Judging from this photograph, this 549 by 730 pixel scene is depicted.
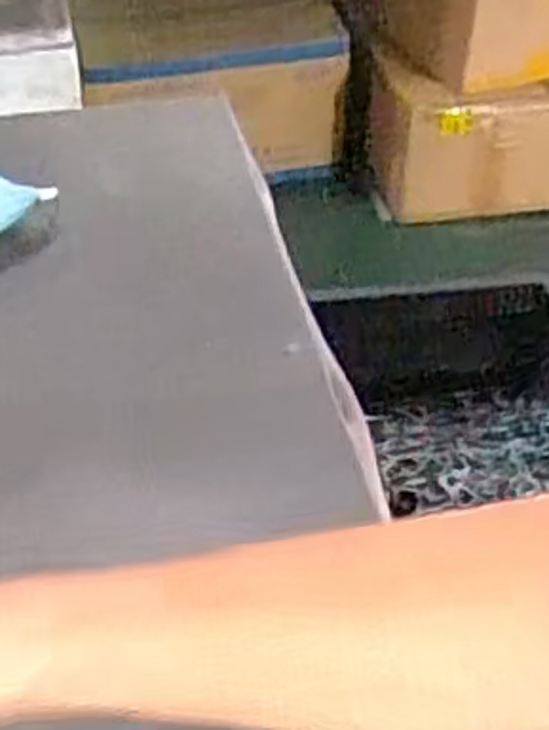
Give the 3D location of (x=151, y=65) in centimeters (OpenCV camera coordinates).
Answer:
(-18.9, -45.6, 170.7)

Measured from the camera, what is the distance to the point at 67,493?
510 millimetres

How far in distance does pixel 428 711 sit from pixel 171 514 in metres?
0.199

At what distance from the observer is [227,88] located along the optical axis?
160.1 cm

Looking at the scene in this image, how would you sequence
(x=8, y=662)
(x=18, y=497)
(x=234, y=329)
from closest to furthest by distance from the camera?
(x=8, y=662) → (x=18, y=497) → (x=234, y=329)

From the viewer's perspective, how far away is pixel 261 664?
0.329 metres

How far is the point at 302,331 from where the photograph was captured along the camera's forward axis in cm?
56.3

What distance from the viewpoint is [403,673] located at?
33.2cm

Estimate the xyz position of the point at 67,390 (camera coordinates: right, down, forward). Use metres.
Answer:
(-0.102, 0.013, 0.547)

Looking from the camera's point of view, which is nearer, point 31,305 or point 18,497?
point 18,497

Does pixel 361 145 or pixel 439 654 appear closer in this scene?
pixel 439 654

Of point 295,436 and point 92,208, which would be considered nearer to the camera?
point 295,436

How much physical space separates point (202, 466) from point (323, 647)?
199 mm

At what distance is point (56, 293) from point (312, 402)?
6.22 inches

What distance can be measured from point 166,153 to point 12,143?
3.81 inches

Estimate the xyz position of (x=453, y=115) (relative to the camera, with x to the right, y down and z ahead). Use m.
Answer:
(0.244, -0.343, 1.559)

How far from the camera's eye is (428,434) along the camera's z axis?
814 millimetres

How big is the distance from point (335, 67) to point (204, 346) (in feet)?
3.847

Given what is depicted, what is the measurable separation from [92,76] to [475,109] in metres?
0.558

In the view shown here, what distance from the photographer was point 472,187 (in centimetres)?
164.8

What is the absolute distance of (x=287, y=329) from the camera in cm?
56.6

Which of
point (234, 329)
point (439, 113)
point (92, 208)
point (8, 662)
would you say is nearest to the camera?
point (8, 662)

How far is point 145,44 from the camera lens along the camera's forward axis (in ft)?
5.587
